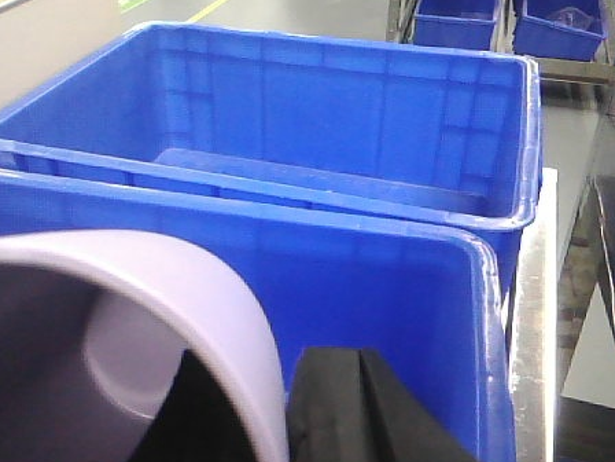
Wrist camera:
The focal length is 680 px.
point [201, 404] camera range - 0.100 m
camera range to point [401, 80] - 0.703 m
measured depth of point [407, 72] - 0.697 m
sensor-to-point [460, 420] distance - 0.347 m
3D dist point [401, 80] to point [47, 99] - 0.347 m
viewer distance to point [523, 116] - 0.554 m
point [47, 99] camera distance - 0.584 m
